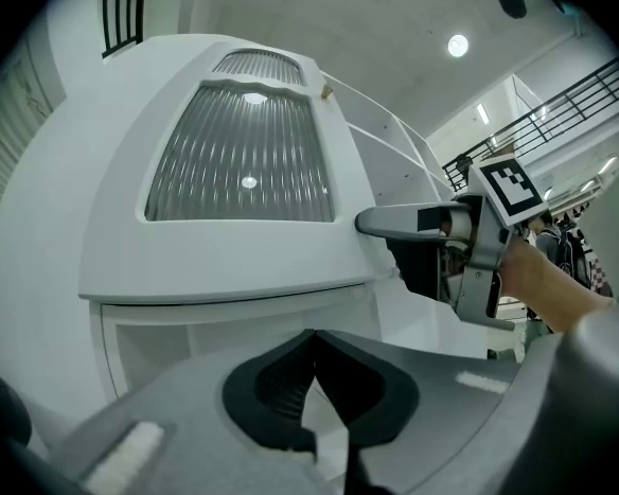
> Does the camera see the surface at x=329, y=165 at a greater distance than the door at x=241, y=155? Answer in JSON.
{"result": true}
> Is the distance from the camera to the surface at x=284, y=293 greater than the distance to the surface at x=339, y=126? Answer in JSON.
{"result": false}
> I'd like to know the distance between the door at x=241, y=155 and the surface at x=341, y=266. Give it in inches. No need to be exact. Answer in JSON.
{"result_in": 6}
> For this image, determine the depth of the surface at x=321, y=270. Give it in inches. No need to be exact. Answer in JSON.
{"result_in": 5}
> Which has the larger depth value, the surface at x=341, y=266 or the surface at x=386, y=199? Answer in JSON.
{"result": "surface at x=386, y=199"}
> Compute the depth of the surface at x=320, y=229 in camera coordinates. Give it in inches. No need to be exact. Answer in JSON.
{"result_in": 6}
